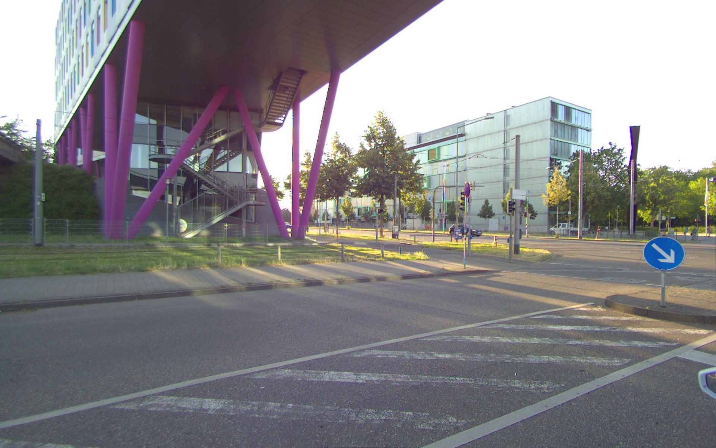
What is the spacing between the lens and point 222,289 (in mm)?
8898

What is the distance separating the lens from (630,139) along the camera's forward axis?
207 ft

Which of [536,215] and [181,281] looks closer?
[181,281]

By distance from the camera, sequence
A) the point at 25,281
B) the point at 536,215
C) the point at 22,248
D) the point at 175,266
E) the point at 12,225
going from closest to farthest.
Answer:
the point at 25,281 → the point at 175,266 → the point at 22,248 → the point at 12,225 → the point at 536,215

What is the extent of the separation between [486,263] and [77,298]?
46.6ft

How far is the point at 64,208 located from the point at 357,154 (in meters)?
26.2

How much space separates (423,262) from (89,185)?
31.1m

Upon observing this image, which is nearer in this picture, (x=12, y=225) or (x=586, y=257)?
(x=586, y=257)

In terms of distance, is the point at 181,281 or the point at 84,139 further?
the point at 84,139

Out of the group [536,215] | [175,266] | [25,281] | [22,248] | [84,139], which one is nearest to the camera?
[25,281]

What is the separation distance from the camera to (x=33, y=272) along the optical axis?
961cm

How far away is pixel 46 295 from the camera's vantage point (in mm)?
7266

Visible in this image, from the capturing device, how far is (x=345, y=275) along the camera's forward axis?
10.8 metres

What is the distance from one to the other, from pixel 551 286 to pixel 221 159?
126ft

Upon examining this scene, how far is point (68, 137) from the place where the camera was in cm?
4262

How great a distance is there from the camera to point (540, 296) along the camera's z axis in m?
8.19

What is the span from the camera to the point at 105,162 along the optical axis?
25.6 metres

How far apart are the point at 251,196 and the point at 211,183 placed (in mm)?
5262

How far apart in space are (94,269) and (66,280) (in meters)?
1.69

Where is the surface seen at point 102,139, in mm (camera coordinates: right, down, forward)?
(-17976, -5836, 25583)

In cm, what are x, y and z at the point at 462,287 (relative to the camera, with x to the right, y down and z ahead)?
(264, 151, 955)

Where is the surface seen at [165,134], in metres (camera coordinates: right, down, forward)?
(-17.79, -8.01, 33.40)

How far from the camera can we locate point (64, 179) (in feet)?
99.9
